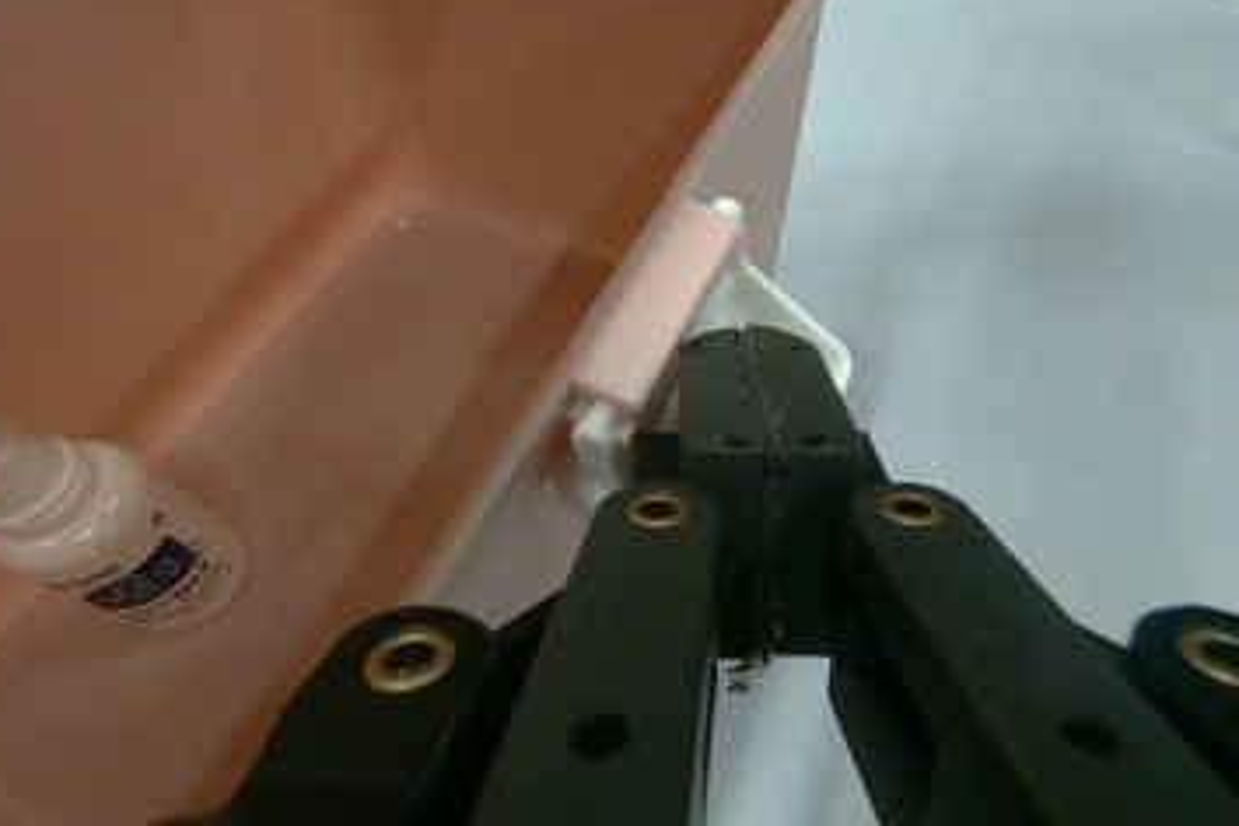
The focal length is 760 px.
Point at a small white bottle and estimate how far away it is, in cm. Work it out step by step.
Location: (99, 540)
Edge pixels: (57, 588), (121, 448)
Size in pixels = √((121 - 57)² + (588 - 448)²) = 154 px
Real size ≈ 3.0 cm
Distance = focal length · real size / size in pixels = 760 · 3.0 / 154 = 14.8 cm
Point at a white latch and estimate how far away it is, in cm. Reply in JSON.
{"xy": [659, 330], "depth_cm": 8.2}
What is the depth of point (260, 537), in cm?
20.8
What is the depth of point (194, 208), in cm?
20.7
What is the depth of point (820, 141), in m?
0.300
